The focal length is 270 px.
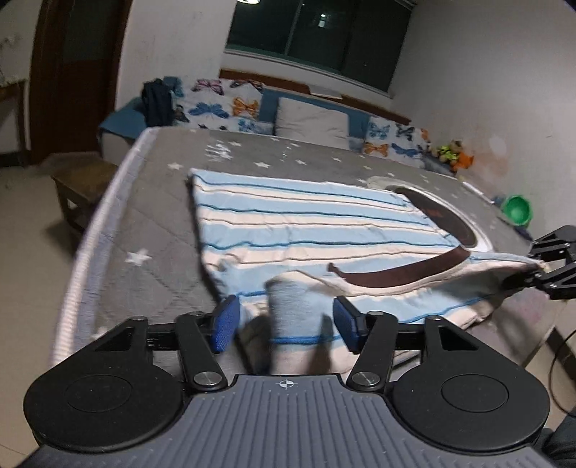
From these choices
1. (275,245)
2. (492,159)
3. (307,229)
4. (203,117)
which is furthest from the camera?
(492,159)

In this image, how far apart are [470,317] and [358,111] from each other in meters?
2.272

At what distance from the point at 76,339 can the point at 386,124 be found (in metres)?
2.521

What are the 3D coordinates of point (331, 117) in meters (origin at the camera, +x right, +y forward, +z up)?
(0.345, 1.975, 0.948)

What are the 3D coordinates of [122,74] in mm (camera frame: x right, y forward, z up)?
(-1236, 1457, 1218)

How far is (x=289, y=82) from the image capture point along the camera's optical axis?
205.0cm

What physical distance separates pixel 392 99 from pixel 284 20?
1.627 meters

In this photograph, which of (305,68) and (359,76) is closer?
(305,68)

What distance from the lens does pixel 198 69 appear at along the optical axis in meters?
1.671

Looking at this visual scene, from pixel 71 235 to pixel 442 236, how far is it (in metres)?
1.403

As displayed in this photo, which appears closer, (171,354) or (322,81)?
(171,354)

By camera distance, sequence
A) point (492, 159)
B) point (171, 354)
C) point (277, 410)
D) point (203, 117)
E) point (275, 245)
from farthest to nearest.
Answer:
point (492, 159) → point (203, 117) → point (275, 245) → point (171, 354) → point (277, 410)

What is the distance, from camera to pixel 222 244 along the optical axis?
24.7 centimetres

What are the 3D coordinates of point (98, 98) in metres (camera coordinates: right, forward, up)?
(-1.578, 1.600, 1.157)

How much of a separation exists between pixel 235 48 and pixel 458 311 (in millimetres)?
2808

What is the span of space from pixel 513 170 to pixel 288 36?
2.489 metres

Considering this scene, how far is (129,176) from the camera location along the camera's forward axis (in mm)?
327

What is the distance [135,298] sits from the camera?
0.179m

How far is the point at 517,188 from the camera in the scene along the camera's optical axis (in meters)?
1.569

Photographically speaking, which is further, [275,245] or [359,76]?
[359,76]

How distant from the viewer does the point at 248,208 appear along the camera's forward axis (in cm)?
31.4

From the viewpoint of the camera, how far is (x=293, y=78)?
237.2 centimetres

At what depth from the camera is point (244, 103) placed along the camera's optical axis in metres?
1.689
